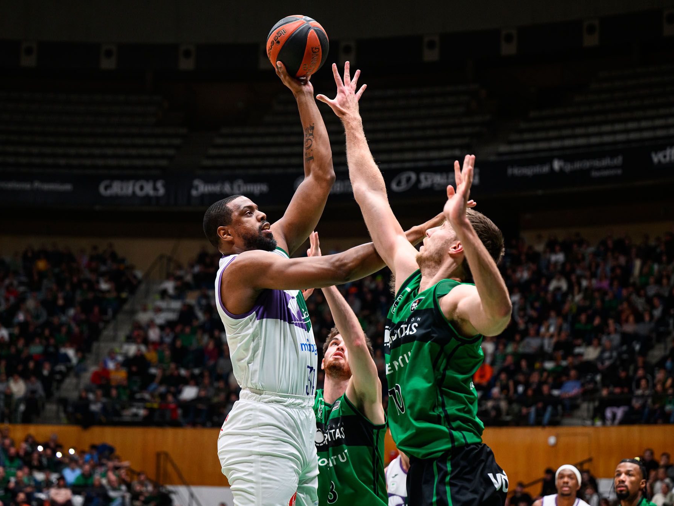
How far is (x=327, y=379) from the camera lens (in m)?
6.08

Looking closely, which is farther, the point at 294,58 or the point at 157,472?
the point at 157,472

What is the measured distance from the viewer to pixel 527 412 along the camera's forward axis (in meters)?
16.8

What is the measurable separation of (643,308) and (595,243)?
553cm

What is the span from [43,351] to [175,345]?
344cm

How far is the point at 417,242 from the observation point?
466cm

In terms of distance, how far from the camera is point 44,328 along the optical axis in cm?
2232

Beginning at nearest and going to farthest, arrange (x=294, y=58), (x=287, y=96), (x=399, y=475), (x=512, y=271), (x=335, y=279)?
(x=335, y=279), (x=294, y=58), (x=399, y=475), (x=512, y=271), (x=287, y=96)

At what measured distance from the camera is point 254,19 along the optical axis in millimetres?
28945

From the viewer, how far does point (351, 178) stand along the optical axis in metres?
4.65

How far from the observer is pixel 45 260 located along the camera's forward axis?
82.7 feet

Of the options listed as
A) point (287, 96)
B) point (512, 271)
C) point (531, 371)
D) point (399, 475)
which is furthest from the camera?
point (287, 96)

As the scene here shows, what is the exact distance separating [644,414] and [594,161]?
791 cm

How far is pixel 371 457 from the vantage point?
546 centimetres

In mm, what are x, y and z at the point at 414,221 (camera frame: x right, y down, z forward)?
(2354, -946, 26085)

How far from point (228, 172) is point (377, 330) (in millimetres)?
7729

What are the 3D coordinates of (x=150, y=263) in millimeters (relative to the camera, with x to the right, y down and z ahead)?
(-6005, 329, 27509)

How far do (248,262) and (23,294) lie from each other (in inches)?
829

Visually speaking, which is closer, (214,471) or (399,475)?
(399,475)

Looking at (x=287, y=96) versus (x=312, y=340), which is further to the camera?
(x=287, y=96)

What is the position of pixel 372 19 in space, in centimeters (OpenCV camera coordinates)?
(118, -773, 2834)

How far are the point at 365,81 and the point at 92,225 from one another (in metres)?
10.3

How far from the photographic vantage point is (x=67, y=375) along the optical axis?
70.7ft
